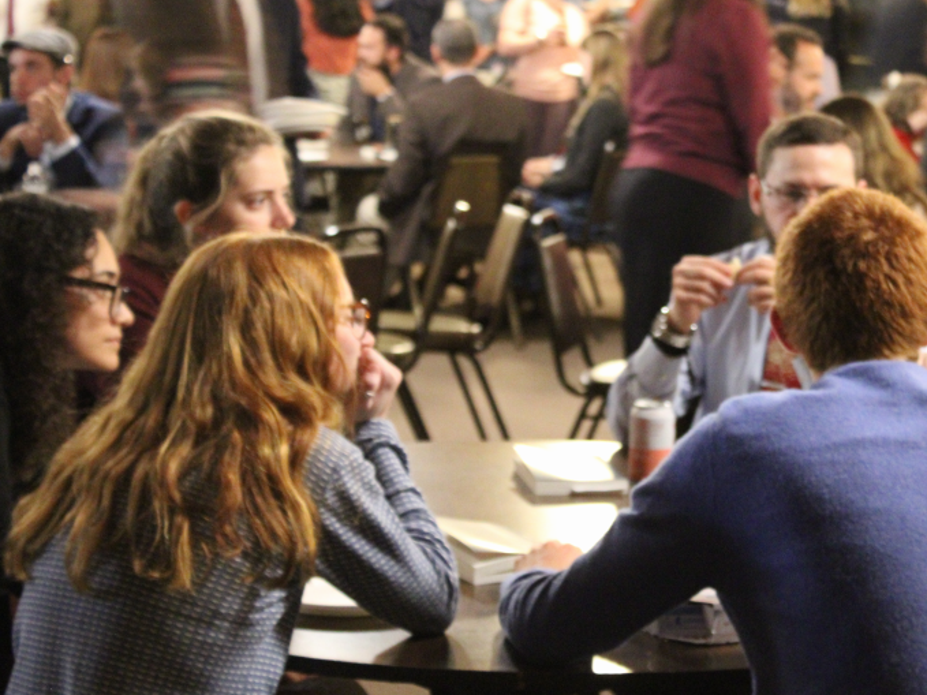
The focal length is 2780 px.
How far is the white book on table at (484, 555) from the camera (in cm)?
391.7
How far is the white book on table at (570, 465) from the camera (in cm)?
478.7
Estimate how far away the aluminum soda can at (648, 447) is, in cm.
446.9
